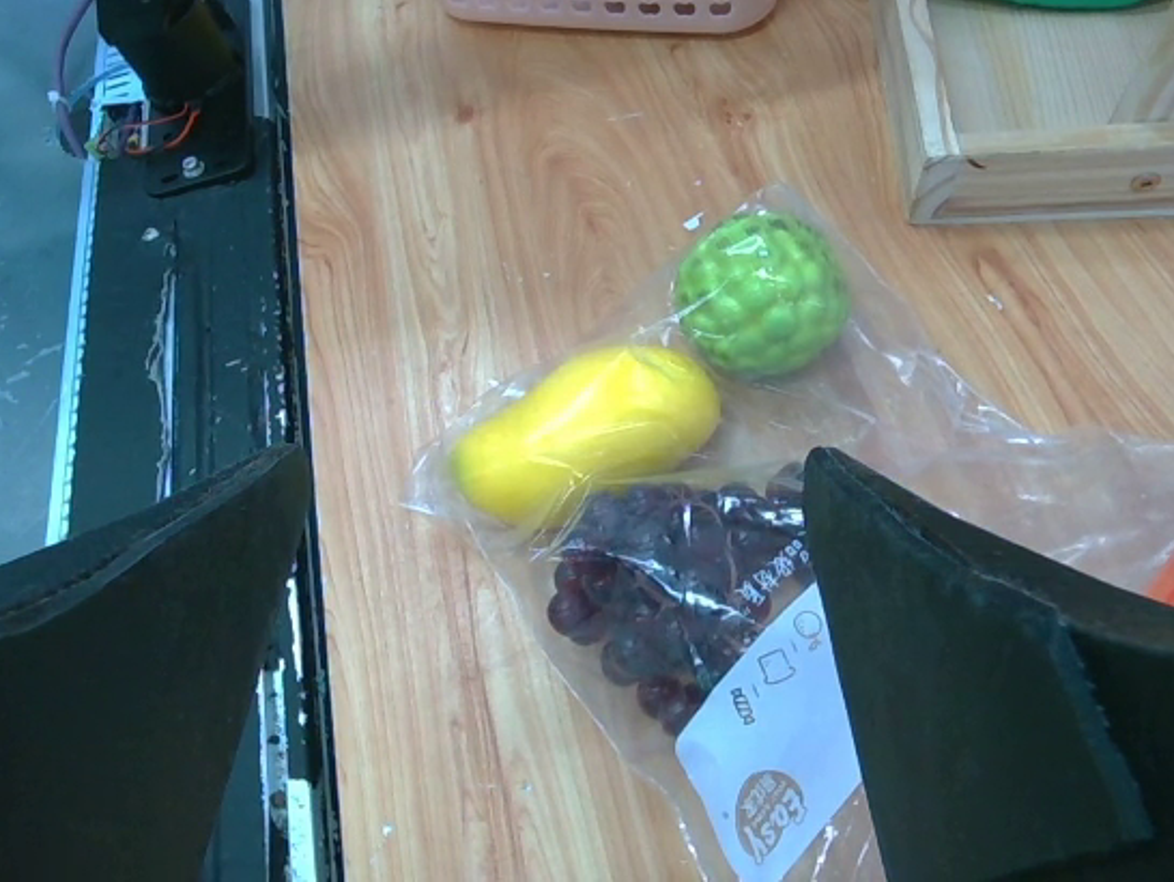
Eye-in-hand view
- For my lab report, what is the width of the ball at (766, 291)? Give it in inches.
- 2.9 in.
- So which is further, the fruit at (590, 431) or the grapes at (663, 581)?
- The fruit.
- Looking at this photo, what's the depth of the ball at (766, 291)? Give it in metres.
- 0.354 m.
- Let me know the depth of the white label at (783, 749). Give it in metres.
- 0.262 m.
